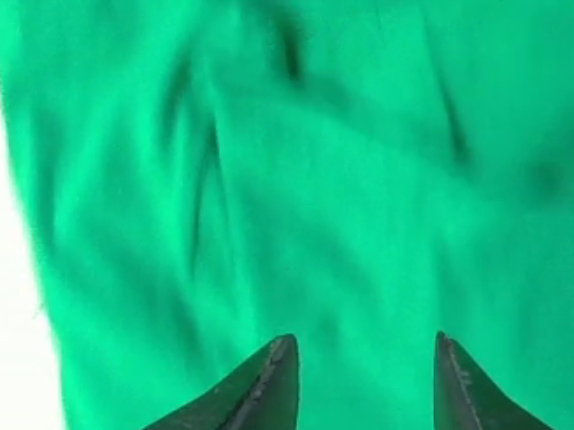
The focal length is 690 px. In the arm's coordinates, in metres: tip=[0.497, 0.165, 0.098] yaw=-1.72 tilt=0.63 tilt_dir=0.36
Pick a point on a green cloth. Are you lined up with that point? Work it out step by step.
Green cloth: pixel (376, 137)
Going straight down, the gripper lands at: (450, 256)
Offset right in the image ≈ -0.023 m
Offset up in the image ≈ 0.035 m
Image right, in the arm's axes = (cos(yaw), sin(yaw)) = (cos(-1.72), sin(-1.72)) = (-0.149, -0.989)
Image up, in the arm's axes = (-sin(yaw), cos(yaw)) = (0.989, -0.149)
Move = offset right * image right + offset up * image up = -0.023 * (-0.149, -0.989) + 0.035 * (0.989, -0.149) = (0.038, 0.018) m
Target = tip + move = (0.497, 0.165) + (0.038, 0.018) = (0.535, 0.183) m
Distance to move = sqrt(0.038^2 + 0.018^2) = 0.042 m
Lined up (within 0.02 m)? 0.042 >= 0.02, so no
